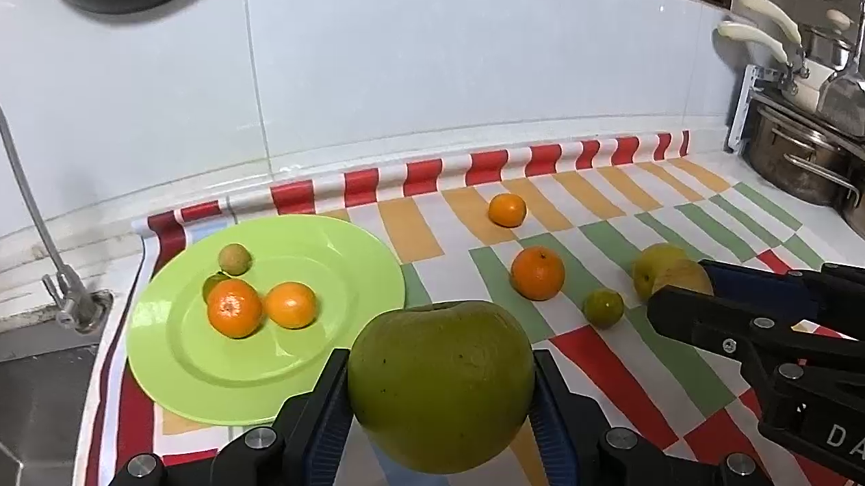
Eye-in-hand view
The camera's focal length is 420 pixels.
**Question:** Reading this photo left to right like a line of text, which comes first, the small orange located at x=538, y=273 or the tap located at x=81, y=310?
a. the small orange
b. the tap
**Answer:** b

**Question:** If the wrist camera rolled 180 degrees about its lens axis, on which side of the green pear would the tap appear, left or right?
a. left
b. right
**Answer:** b

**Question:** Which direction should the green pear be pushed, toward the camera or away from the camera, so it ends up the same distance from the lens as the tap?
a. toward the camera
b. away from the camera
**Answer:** b

